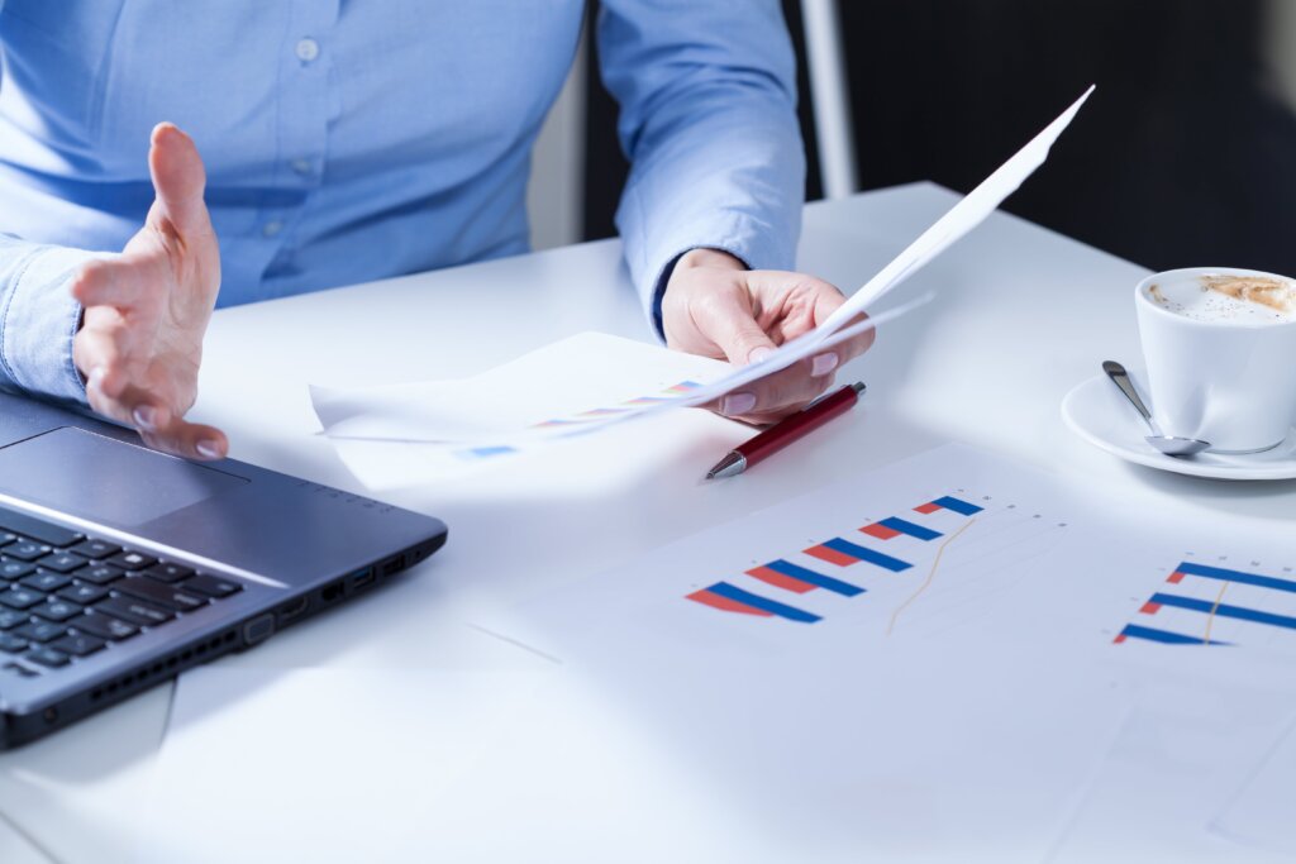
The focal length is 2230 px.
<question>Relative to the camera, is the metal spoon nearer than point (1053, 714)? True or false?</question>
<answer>false</answer>
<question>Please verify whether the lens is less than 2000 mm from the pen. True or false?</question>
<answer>true</answer>
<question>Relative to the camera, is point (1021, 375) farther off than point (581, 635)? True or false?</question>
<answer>true</answer>
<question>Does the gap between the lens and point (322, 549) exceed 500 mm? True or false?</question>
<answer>true</answer>
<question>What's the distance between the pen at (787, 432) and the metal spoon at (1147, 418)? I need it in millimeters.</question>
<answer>214</answer>
